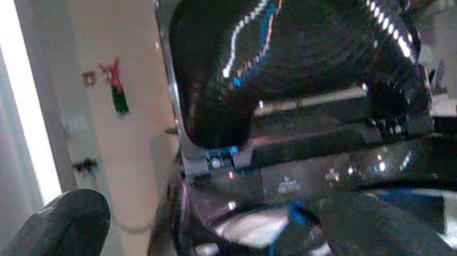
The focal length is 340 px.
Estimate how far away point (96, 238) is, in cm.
9.3
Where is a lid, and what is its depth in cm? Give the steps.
Location: (292, 64)
Endpoints: (167, 78), (418, 38)
Span in the image = √((418 − 167)² + (78 − 38)²) = 254 px
True span ≈ 44.6 cm
Depth = focal length × true span ÷ span in the image = 340 × 44.6 ÷ 254 = 59.7 cm
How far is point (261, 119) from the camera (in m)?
0.679
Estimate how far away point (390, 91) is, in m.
0.605
